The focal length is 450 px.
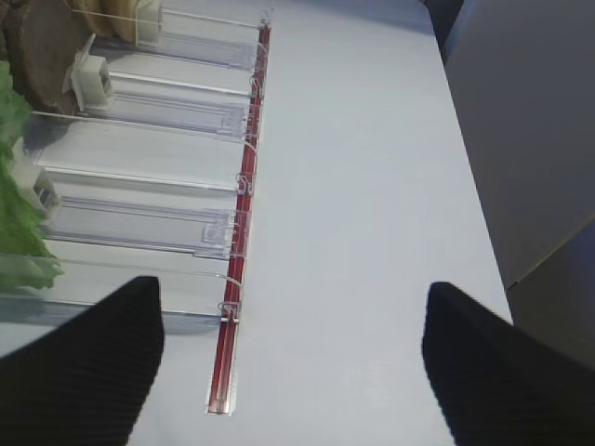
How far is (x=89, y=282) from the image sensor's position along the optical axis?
0.296 metres

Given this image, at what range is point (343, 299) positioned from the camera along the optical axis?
1.043 ft

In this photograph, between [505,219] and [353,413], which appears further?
[505,219]

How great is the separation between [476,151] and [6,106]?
2.050ft

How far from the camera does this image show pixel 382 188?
1.266 feet

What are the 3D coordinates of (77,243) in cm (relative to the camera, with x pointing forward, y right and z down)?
(31.0, -15.1, 2.4)

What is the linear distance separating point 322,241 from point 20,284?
19.9 centimetres

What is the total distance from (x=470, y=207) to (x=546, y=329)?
82.8 centimetres

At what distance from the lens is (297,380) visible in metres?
0.280

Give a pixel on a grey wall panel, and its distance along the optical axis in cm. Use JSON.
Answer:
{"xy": [529, 131], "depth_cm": 67.0}

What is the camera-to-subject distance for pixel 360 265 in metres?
0.337

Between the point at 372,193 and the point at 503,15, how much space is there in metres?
0.311

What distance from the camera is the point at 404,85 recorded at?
1.564 feet

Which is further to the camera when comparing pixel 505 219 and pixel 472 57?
pixel 505 219

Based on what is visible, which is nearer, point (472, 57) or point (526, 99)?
point (472, 57)

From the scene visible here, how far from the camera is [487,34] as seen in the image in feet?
1.796

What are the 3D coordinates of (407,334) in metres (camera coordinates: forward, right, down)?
(0.311, 0.073, 0.085)

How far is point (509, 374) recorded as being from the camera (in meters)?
0.079
